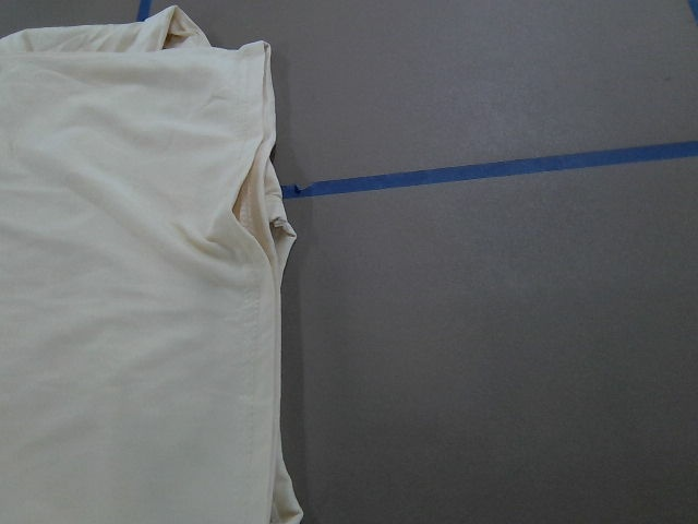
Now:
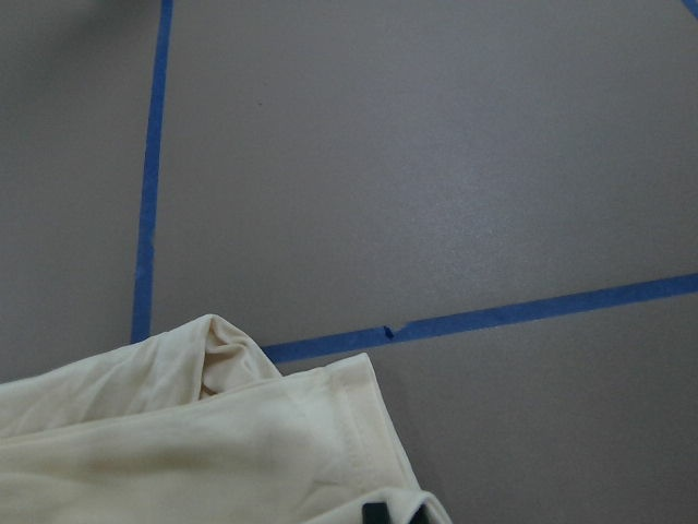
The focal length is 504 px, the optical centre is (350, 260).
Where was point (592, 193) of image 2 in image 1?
[495, 84]
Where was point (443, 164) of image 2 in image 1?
[373, 53]
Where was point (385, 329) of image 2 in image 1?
[295, 187]
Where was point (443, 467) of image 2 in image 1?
[315, 287]
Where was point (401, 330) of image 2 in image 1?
[307, 188]
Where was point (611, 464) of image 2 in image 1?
[441, 294]
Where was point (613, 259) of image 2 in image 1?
[494, 140]
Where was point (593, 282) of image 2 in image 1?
[471, 158]
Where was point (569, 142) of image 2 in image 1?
[489, 37]
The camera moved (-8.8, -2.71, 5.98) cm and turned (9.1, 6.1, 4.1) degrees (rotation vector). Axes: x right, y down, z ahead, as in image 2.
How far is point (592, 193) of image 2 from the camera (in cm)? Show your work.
In image 1: (495, 84)
Lens distortion: small
Without the rotation = (495, 84) rotated by (-9.1, -6.1, -4.1) degrees = (424, 165)
Parallax in x = 424 - 592 = -168 px
Pixels from centre = 424 - 350 = 74 px
Depth = (focal length * move right - pixels from centre * move ahead) / parallax = (504 * (-8.8) - 74 * 5.98) / (-168) = (-4435.2 - 442.52) / (-168) = -4877.72 / (-168) = 29.0 cm
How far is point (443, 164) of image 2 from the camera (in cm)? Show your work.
In image 1: (373, 53)
Lens distortion: small
Without the rotation = (373, 53) rotated by (-9.1, -6.1, -4.1) degrees = (308, 142)
Parallax in x = 308 - 443 = -135 px
Pixels from centre = 308 - 350 = -42 px
Depth = (focal length * move right - pixels from centre * move ahead) / parallax = (504 * (-8.8) - (-42) * 5.98) / (-135) = (-4435.2 - (-251.16)) / (-135) = -4184.04 / (-135) = 31.0 cm
